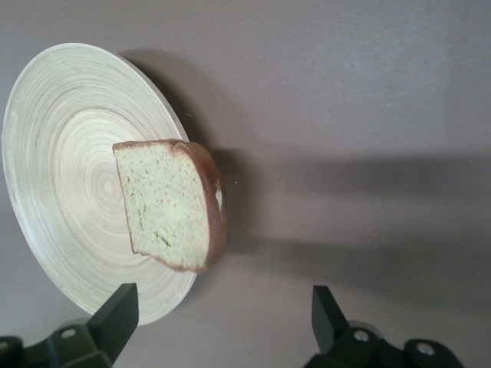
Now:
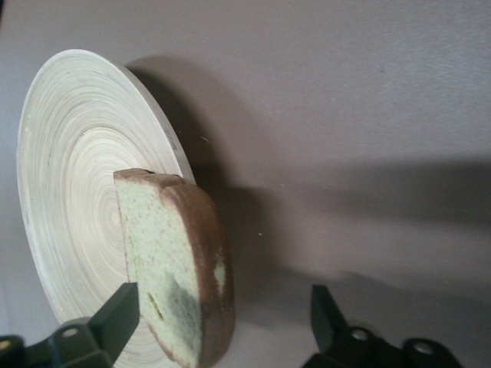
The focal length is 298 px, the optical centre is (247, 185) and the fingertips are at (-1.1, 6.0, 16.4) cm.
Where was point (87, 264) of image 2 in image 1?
[80, 232]
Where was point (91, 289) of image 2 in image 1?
[85, 252]
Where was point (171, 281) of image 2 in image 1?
[180, 211]
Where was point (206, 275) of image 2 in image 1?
[211, 196]
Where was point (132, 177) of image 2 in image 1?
[138, 143]
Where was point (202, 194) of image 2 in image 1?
[201, 147]
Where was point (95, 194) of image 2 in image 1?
[86, 168]
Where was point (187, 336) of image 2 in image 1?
[197, 245]
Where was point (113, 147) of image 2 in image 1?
[106, 125]
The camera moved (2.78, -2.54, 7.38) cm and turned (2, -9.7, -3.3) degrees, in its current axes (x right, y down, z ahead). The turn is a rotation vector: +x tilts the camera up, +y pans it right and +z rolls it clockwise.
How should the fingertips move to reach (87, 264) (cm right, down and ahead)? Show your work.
Match in image 1: (80, 232)
Lens distortion: small
Corrected for the turn = (80, 232) rotated by (-2, 9.7, 3.3) degrees = (138, 231)
Shift in x = 138 − 87 = 51 px
Pixels from centre = 138 − 247 = -109 px
Depth = (focal length × move right − pixels from centre × move ahead) ÷ shift = (298 × 2.78 − (-109) × 7.38) ÷ 51 = (828.44 − (-804.42)) ÷ 51 = 1632.86 ÷ 51 = 32.0 cm
Right of the camera ≈ -17.3 cm
Down from the camera ≈ 8.7 cm
Offset = (right, down, depth) − fingertips = (-17.3, 8.7, 32.0) − (-1.1, 6.0, 16.4) = (-16.2, 2.7, 15.6) cm
Would the fingertips close on that exact spot? no
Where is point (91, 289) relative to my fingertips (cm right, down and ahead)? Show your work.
Match in image 1: (85, 252)
Lens distortion: small
Corrected for the turn = (85, 252) rotated by (-2, 9.7, 3.3) degrees = (141, 250)
Shift in x = 141 − 91 = 50 px
Pixels from centre = 141 − 247 = -106 px
Depth = (focal length × move right − pixels from centre × move ahead) ÷ shift = (298 × 2.78 − (-106) × 7.38) ÷ 50 = (828.44 − (-782.28)) ÷ 50 = 1610.72 ÷ 50 = 32.2 cm
Right of the camera ≈ -17.0 cm
Down from the camera ≈ 11.4 cm
Offset = (right, down, depth) − fingertips = (-17.0, 11.4, 32.2) − (-1.1, 6.0, 16.4) = (-15.9, 5.4, 15.8) cm
Would the fingertips close on that exact spot? no
